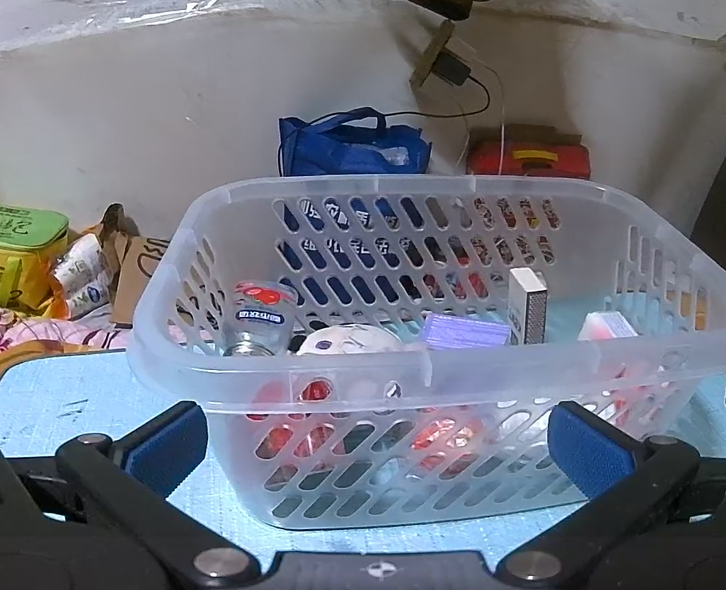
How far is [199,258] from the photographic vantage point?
27.3cm

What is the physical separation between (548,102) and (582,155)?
134mm

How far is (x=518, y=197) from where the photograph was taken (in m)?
0.337

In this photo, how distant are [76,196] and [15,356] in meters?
0.405

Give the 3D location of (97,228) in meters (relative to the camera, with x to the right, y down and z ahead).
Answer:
(-0.532, -0.131, 0.954)

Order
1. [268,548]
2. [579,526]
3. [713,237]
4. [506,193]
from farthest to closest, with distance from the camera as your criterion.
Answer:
[713,237], [506,193], [268,548], [579,526]

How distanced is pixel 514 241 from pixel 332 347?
0.152 metres

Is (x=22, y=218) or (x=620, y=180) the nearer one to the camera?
(x=22, y=218)

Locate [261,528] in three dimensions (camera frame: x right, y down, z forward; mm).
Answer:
(-54, 123, 256)

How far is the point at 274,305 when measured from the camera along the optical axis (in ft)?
1.013

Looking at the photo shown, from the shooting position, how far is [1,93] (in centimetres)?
79.8

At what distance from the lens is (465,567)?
6.1 cm

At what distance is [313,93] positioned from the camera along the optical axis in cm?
91.6

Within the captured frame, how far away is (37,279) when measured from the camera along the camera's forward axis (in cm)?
85.3

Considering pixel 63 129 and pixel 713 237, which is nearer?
pixel 63 129

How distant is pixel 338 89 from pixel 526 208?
2.232ft

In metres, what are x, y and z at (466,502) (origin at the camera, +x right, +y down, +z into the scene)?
(0.051, 0.104, 0.246)

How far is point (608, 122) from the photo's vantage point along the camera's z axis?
1018 mm

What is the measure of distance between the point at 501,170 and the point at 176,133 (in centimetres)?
62.9

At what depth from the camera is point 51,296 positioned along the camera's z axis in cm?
89.7

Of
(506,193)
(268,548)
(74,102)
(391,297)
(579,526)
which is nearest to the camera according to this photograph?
(579,526)

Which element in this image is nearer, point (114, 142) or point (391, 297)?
point (391, 297)

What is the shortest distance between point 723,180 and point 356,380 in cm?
128.1
